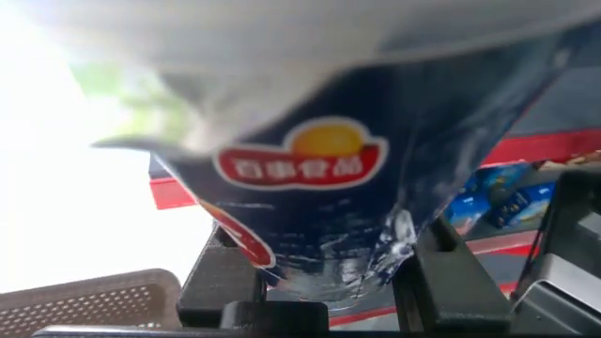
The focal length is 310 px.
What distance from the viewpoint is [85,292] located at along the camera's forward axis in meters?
0.33

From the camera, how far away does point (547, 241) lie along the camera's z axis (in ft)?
1.44

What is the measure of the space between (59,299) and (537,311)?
0.59 m

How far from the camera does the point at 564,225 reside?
17.50 inches

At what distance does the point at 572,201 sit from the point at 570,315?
17.1 cm

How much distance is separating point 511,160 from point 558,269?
0.16 m

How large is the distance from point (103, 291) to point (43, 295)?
2.17 inches

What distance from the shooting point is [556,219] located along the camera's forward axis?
452 mm

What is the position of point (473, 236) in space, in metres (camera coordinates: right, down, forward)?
(0.426, 0.155, 0.747)

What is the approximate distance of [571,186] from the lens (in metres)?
0.47

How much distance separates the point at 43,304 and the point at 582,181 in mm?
733

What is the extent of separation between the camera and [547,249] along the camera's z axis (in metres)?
0.43

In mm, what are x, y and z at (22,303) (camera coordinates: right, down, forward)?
(-285, 134, 311)

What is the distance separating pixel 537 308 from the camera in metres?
0.42

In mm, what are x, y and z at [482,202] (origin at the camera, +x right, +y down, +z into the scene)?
(384, 62, 642)

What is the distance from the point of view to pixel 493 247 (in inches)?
30.66

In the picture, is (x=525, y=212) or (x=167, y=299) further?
(x=525, y=212)

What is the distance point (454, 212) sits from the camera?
62.1 centimetres

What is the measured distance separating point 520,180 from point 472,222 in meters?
0.20
